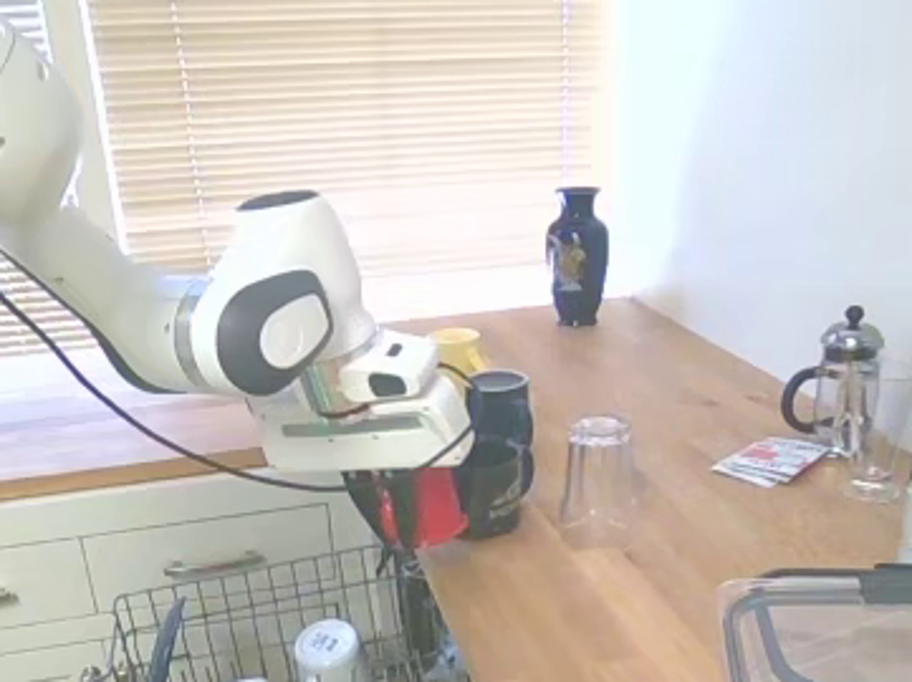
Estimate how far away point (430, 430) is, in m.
0.851
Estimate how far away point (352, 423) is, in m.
0.879
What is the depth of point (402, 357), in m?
0.828
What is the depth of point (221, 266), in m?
0.750
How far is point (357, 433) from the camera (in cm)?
88.1
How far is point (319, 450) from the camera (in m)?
0.907
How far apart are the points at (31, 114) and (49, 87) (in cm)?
2.3
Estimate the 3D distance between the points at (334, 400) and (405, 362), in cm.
6.9
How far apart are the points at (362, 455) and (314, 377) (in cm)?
10.0
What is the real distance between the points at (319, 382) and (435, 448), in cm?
11.6
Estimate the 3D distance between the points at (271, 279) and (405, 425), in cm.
18.5
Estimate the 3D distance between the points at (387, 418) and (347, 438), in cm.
4.8
